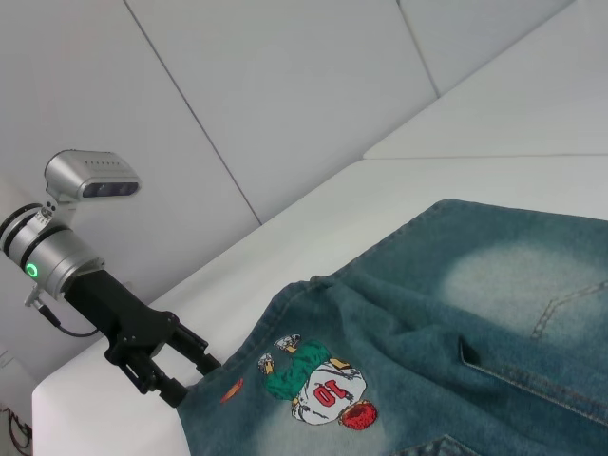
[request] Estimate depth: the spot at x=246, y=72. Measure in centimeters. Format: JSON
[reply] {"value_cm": 85.4}
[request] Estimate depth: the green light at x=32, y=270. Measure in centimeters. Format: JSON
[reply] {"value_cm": 54.1}
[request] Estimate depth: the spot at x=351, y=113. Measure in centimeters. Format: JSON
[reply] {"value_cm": 93.9}
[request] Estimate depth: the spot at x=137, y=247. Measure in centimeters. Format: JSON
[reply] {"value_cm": 83.6}
